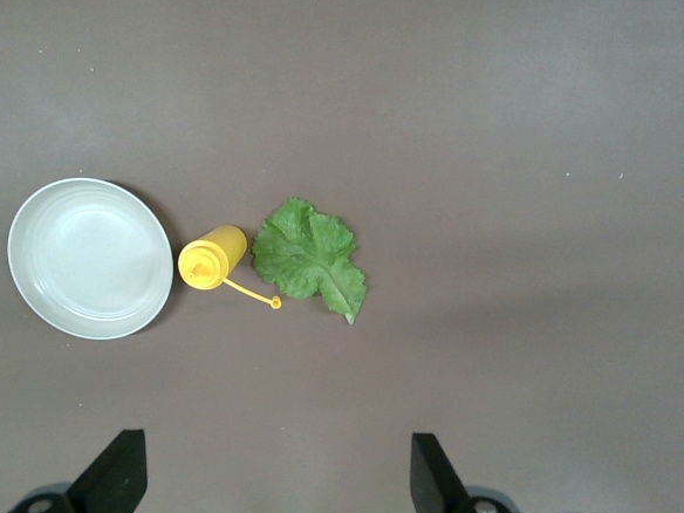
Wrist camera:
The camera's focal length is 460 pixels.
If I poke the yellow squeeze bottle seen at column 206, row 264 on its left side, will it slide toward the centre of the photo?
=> yes
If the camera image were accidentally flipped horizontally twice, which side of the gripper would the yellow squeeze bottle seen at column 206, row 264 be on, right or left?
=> left
